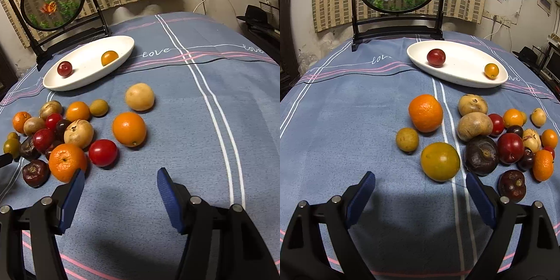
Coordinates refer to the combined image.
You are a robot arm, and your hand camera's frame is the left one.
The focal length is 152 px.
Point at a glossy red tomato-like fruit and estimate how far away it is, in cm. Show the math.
Location: (103, 152)
Endpoints: (88, 153), (118, 153)
Span in pixels = 118 - 88 = 30 px
True span ≈ 3.3 cm
Depth = focal length × true span / span in pixels = 152 × 3.3 / 30 = 16.7 cm
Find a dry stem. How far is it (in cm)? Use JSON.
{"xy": [35, 172], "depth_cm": 17.5}
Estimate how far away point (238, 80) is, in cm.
17.6
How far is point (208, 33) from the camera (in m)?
0.294
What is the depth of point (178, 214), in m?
0.067
